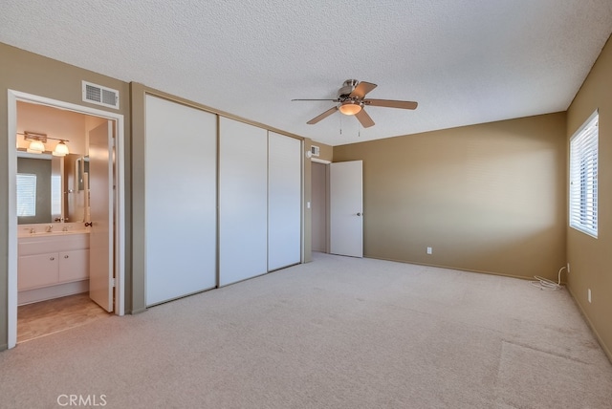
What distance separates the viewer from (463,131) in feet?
15.8

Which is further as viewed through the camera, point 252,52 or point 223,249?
point 223,249

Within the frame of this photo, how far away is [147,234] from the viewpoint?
10.5 ft

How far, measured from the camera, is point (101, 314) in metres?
3.07

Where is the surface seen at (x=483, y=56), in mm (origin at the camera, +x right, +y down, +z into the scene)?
(1584, -1319, 2492)

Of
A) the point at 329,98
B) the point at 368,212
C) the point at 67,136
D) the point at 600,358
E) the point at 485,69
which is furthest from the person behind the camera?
the point at 368,212

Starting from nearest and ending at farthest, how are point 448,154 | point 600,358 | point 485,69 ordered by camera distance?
point 600,358
point 485,69
point 448,154

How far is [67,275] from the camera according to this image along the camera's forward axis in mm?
3602

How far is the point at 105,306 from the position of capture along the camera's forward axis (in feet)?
10.4

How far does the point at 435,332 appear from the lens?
264cm

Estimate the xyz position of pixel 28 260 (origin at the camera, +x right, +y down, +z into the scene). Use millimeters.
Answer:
(-3287, 662, 3303)

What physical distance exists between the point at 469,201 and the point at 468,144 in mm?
970

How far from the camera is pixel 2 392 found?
1.80 m

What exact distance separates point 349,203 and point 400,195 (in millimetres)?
1097

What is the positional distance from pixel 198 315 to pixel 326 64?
9.46 ft

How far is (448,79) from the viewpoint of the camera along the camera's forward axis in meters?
2.94

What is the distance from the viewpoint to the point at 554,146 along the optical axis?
4.11 meters

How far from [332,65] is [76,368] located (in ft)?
10.6

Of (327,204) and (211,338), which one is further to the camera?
(327,204)

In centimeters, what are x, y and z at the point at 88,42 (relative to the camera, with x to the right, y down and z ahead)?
(-179, -133, 229)

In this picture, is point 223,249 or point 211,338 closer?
point 211,338

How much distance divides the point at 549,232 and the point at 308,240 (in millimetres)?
3894

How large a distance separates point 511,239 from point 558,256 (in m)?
0.60
